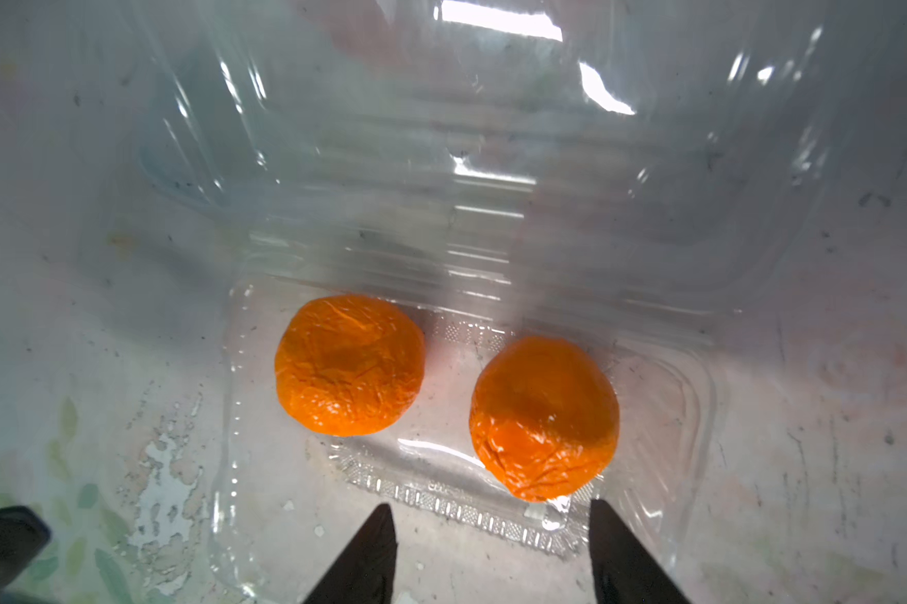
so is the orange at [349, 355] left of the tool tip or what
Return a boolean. true
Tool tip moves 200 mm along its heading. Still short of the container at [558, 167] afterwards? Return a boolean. false
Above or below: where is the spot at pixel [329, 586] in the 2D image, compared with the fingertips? In the 2D image, the spot at pixel [329, 586] is below the fingertips.
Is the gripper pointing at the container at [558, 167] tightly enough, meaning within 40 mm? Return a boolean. false
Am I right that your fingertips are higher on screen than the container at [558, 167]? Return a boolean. False.
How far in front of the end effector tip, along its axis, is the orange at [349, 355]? 5.3 cm from the fingertips.
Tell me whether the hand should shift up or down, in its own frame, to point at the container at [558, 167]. The gripper should go up.
